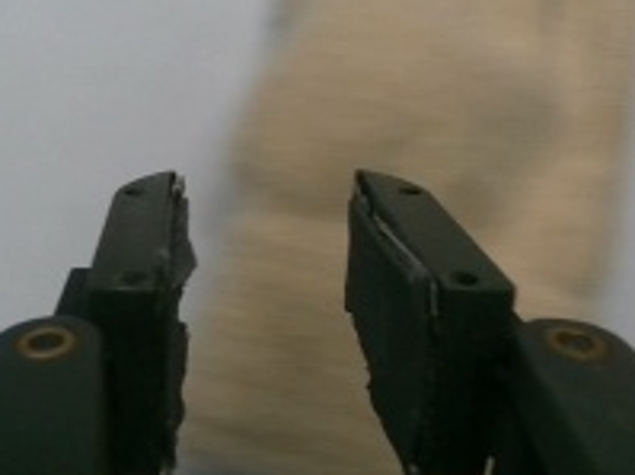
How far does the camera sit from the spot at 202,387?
Somewhere near 0.155 m.
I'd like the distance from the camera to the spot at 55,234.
About 0.168 m.
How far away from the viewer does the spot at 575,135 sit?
About 0.198 m from the camera.
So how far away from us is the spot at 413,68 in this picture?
Looks like 0.192 m.
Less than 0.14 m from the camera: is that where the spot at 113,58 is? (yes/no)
No
